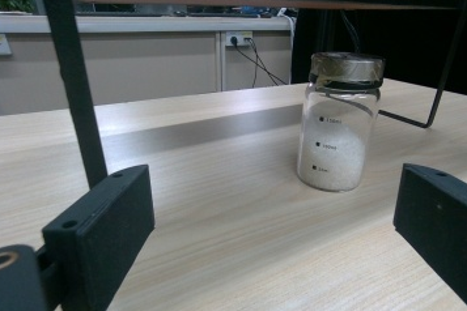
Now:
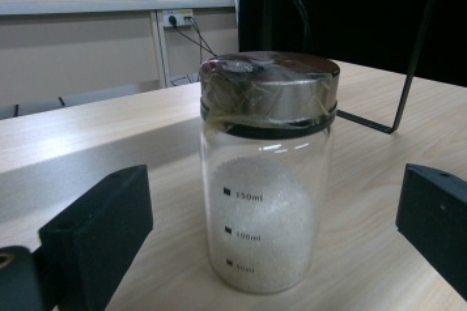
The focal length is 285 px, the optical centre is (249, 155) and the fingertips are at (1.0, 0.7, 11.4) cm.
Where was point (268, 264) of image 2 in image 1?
[337, 168]
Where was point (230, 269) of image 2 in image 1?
[314, 172]
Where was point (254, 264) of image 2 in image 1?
[329, 167]
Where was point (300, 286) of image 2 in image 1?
[353, 191]
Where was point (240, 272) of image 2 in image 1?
[319, 173]
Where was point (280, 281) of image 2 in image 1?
[342, 183]
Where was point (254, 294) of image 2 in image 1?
[325, 191]
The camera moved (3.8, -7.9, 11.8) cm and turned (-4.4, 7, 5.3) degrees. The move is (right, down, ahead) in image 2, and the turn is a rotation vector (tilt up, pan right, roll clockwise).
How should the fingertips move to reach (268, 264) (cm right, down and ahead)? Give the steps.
In image 1: (337, 168)
Lens distortion: small
Without the rotation = (337, 168) rotated by (4.4, -7, -5.3) degrees = (300, 140)
Parallax in y = 140 − 264 = -124 px
Pixels from centre = 140 − 155 = -15 px
Depth = (focal length × move down − pixels from centre × move ahead) / parallax = (285 × (-7.9) − (-15) × 11.8) / (-124) = (-2251.5 − (-177)) / (-124) = -2074.5 / (-124) = 16.7 cm
Right of the camera = (x − centre x) × depth / focal length = (268 − 249) × 16.7 / 285 = 1.1 cm
Down from the camera = (y − centre y) × depth / focal length = (264 − 155) × 16.7 / 285 = 6.4 cm
From the fingertips = (right, down, depth) − fingertips = (1.1, 6.4, 16.7) − (1.0, 0.7, 11.4) = (0.1, 5.7, 5.3) cm
Would closing now pinch that exact spot? no
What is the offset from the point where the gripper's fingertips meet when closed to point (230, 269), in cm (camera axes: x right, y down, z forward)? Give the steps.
In image 1: (314, 172)
Lens distortion: small
Without the rotation = (314, 172) rotated by (4.4, -7, -5.3) degrees = (278, 146)
Parallax in y = 146 − 269 = -123 px
Pixels from centre = 146 − 155 = -9 px
Depth = (focal length × move down − pixels from centre × move ahead) / parallax = (285 × (-7.9) − (-9) × 11.8) / (-123) = (-2251.5 − (-106.2)) / (-123) = -2145.3 / (-123) = 17.4 cm
Right of the camera = (x − centre x) × depth / focal length = (230 − 249) × 17.4 / 285 = -1.2 cm
Down from the camera = (y − centre y) × depth / focal length = (269 − 155) × 17.4 / 285 = 7.0 cm
From the fingertips = (right, down, depth) − fingertips = (-1.2, 7.0, 17.4) − (1.0, 0.7, 11.4) = (-2.2, 6.3, 6.0) cm
Would closing now pinch that exact spot? no
